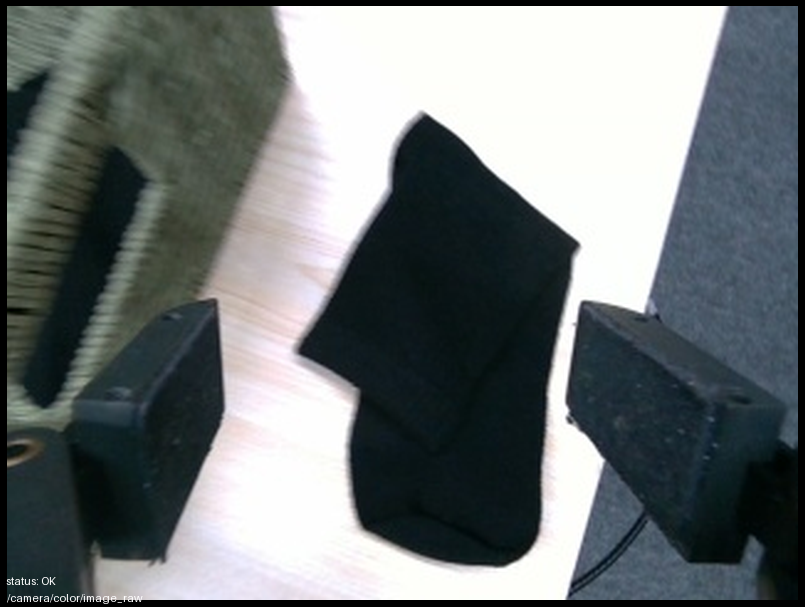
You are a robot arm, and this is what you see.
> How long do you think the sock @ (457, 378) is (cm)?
17.3 cm
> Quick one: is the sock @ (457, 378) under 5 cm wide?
no
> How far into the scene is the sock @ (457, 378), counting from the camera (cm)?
22.0 cm
